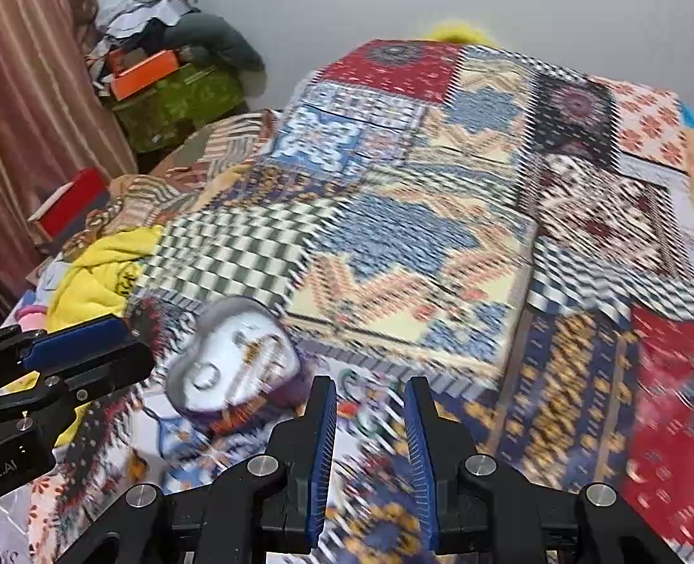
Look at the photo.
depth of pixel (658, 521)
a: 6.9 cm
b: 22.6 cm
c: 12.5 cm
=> c
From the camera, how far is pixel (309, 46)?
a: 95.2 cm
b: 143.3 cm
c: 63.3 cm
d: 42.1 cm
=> b
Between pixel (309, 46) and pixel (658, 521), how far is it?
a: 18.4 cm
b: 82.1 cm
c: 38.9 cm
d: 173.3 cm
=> d
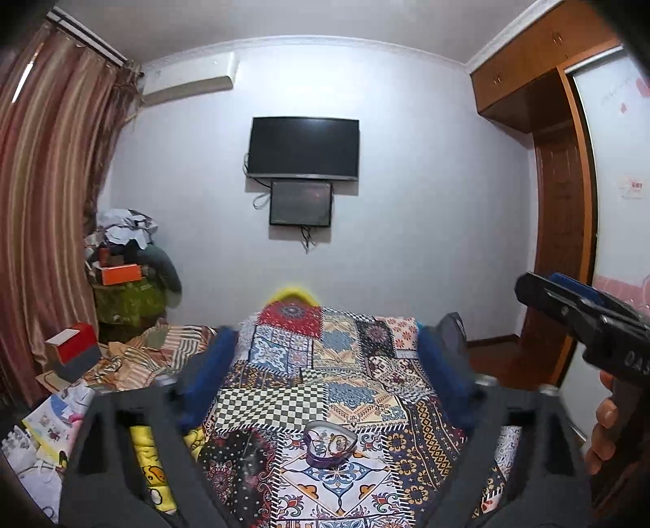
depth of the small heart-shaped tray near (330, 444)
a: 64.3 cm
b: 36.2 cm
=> b
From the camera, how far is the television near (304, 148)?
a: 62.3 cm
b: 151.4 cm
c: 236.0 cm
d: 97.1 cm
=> b
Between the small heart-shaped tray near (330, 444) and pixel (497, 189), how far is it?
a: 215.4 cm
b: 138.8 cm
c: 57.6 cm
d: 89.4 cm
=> a
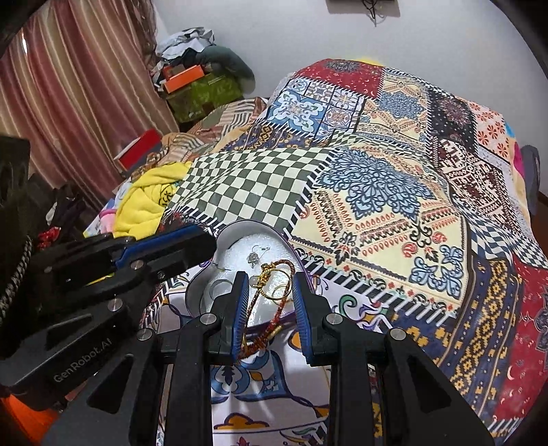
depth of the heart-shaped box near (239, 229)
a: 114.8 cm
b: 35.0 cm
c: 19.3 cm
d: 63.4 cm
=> c
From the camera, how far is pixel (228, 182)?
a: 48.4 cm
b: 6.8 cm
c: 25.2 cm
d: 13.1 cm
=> c
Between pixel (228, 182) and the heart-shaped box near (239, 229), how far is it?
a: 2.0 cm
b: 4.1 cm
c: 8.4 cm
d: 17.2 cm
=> c
